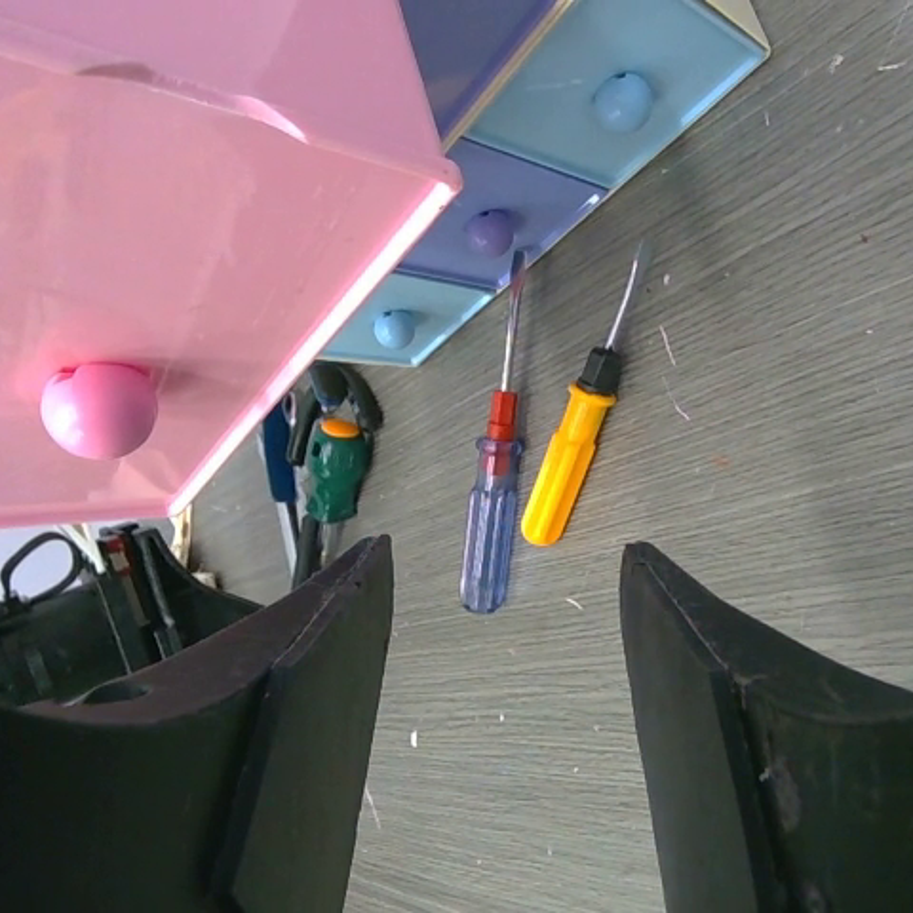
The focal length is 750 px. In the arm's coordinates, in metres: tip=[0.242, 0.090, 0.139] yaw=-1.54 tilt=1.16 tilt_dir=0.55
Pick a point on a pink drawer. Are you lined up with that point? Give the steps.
Pink drawer: at (130, 217)
Going straight down, the gripper lands at: (820, 533)
Error right in the image ≈ 0.006 m, ignoring height (the point only appears left of the landing spot because of the viewpoint)
Error up in the image ≈ 0.049 m
Image right, in the arm's axes = (cos(yaw), sin(yaw)) = (cos(-1.54), sin(-1.54)) = (0.031, -1.000)
Image up, in the arm's axes = (-sin(yaw), cos(yaw)) = (1.000, 0.031)
Move = error right × image right + error up × image up = 0.006 × (0.031, -1.000) + 0.049 × (1.000, 0.031) = (0.049, -0.004) m
Target = tip + move = (0.242, 0.090) + (0.049, -0.004) = (0.291, 0.086) m
Distance to move = √(0.049² + (-0.004)²) = 0.049 m
Lined up (within 0.02 m)? 0.049 ≥ 0.02, so no
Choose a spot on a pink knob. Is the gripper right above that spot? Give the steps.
Pink knob: at (99, 407)
Going straight down, the gripper lands at: (820, 533)
Error right in the image ≈ -0.031 m
Error up in the image ≈ 0.027 m
Image right, in the arm's axes = (cos(yaw), sin(yaw)) = (cos(-1.54), sin(-1.54)) = (0.031, -1.000)
Image up, in the arm's axes = (-sin(yaw), cos(yaw)) = (1.000, 0.031)
Move = error right × image right + error up × image up = -0.031 × (0.031, -1.000) + 0.027 × (1.000, 0.031) = (0.026, 0.032) m
Target = tip + move = (0.242, 0.090) + (0.026, 0.032) = (0.268, 0.122) m
Distance to move = √(0.026² + 0.032²) = 0.041 m
Lined up (within 0.02 m)? 0.041 ≥ 0.02, so no
